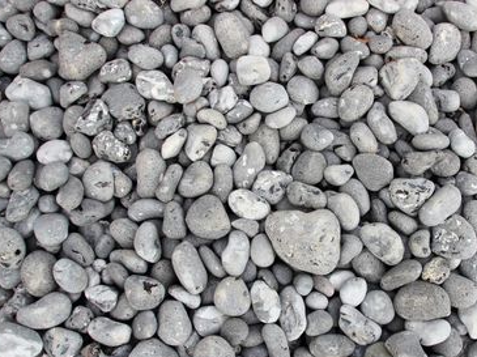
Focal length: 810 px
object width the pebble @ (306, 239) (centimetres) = 7
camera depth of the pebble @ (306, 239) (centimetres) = 87
